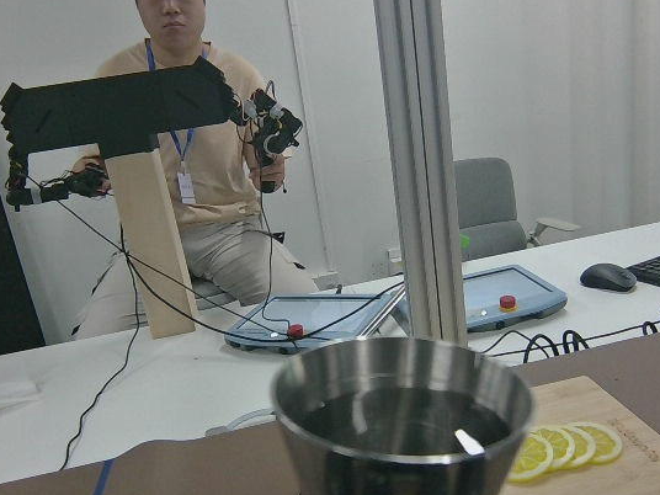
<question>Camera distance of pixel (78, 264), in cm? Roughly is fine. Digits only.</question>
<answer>246</answer>
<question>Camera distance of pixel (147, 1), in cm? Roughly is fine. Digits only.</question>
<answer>154</answer>
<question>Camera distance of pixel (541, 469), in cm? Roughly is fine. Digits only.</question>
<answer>49</answer>
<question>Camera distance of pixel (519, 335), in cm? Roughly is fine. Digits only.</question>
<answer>99</answer>
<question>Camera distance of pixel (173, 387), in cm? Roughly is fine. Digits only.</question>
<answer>102</answer>
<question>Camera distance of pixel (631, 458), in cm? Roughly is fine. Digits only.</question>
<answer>49</answer>
